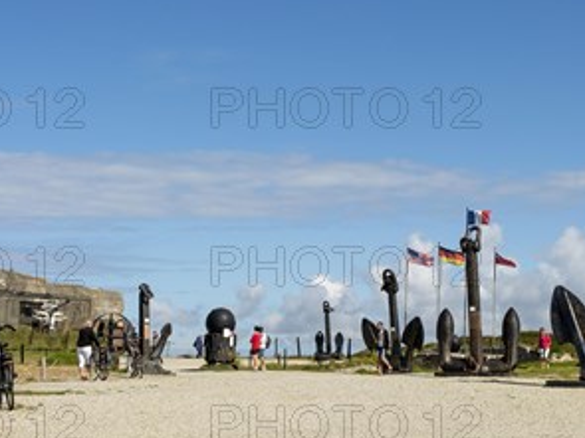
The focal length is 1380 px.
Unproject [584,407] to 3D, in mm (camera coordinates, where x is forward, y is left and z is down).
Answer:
(20122, -4311, 2794)

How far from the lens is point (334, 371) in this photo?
38071 mm

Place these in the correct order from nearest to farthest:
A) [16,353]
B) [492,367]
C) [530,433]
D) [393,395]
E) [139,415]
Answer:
[530,433]
[139,415]
[393,395]
[492,367]
[16,353]

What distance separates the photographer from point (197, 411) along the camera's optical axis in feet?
66.3

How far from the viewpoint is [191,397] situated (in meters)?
23.4

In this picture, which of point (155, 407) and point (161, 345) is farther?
point (161, 345)

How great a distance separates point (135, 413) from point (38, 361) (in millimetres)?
18735

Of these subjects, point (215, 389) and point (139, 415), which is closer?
point (139, 415)

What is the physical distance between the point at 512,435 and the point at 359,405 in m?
5.37

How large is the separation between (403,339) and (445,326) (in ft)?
10.6

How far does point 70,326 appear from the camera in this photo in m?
58.1

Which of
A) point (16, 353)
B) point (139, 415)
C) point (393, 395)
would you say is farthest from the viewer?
point (16, 353)

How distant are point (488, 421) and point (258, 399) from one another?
5752mm

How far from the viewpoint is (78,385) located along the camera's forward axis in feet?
93.1

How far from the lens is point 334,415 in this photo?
19.1 m

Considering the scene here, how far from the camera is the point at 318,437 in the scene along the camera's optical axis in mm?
15858

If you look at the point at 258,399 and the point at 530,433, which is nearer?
the point at 530,433

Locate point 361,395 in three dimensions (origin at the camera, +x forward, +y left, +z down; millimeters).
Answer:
(23449, -1182, 3010)

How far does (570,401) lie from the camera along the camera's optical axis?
845 inches

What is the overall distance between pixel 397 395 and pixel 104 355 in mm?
10214

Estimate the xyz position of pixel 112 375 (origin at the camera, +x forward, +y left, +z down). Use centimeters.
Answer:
(3417, 440, 384)

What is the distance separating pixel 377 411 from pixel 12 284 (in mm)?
40733

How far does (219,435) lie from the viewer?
53.6 ft
